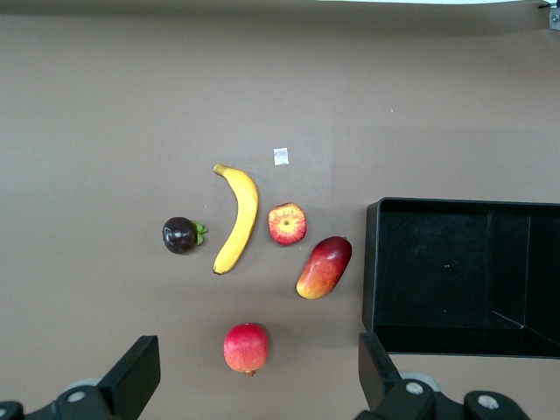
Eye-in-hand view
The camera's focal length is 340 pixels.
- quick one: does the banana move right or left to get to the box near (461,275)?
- right
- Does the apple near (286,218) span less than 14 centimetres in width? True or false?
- true
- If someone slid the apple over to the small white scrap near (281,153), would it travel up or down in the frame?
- up
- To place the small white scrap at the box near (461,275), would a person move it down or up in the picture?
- down
